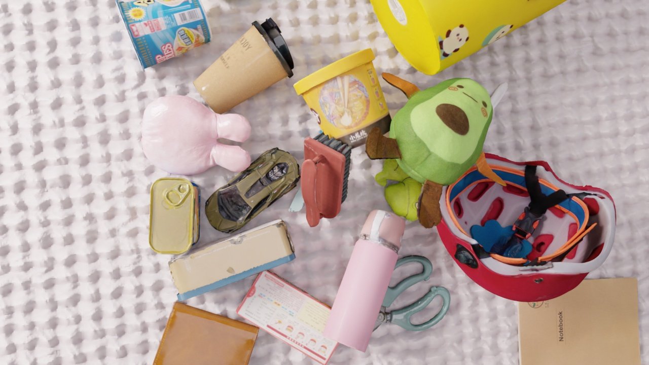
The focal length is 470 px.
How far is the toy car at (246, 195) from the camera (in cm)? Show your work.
Opposite edges: (209, 222), (295, 158)
Actual size across the line of sight ~ 15.9 cm
Size in the image = sqrt((295 - 209)**2 + (222 - 158)**2) = 107 px
Distance = focal length * actual size / size in the image = 470 * 15.9 / 107 = 69.8 cm
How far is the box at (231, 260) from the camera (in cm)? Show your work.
Opposite edges: (173, 280), (290, 237)
Actual size across the line of sight ~ 17.6 cm
Size in the image = sqrt((290 - 173)**2 + (280 - 237)**2) = 125 px
Distance = focal length * actual size / size in the image = 470 * 17.6 / 125 = 66.2 cm
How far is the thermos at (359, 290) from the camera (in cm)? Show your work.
Opposite edges: (390, 212), (343, 344)
Actual size across the line of sight ~ 20.1 cm
Size in the image = sqrt((390 - 343)**2 + (344 - 212)**2) = 140 px
Distance = focal length * actual size / size in the image = 470 * 20.1 / 140 = 67.5 cm
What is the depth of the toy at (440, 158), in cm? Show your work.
Opposite edges: (435, 85), (435, 225)
Actual size across the line of sight ~ 19.0 cm
Size in the image = 225 - 85 = 140 px
Distance = focal length * actual size / size in the image = 470 * 19.0 / 140 = 63.8 cm
